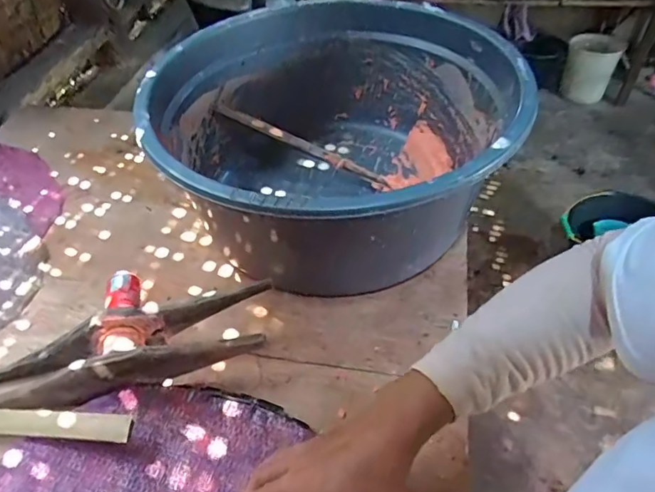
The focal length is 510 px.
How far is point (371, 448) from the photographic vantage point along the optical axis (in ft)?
1.130

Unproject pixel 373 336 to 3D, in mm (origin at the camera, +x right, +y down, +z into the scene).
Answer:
(48, 94, 529)

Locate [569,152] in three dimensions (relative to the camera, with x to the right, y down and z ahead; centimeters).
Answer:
(106.4, -40.9, 231.6)

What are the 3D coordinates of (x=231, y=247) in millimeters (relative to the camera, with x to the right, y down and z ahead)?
(-112, 1, 585)

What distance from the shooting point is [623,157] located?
229.6cm

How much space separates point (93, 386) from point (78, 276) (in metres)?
0.201

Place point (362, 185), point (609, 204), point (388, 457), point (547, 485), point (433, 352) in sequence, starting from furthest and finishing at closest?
1. point (609, 204)
2. point (547, 485)
3. point (362, 185)
4. point (433, 352)
5. point (388, 457)

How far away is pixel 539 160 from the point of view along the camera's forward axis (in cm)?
224.8

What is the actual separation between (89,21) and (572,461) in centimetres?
161.4

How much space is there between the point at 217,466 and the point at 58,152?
0.577 meters

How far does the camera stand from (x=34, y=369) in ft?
1.562

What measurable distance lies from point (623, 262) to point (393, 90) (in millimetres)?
468

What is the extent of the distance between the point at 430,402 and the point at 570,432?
125.3cm

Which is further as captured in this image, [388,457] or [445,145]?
[445,145]

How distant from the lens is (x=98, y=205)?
68.3cm

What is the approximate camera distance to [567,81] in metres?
2.429

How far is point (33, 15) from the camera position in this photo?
3.443 ft

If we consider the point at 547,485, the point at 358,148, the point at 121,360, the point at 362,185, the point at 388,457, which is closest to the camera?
the point at 388,457

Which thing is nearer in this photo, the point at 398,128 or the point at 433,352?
the point at 433,352

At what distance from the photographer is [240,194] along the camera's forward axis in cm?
42.2

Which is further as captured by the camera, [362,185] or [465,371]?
[362,185]

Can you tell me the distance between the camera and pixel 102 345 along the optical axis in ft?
1.550

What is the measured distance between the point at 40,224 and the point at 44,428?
0.327m
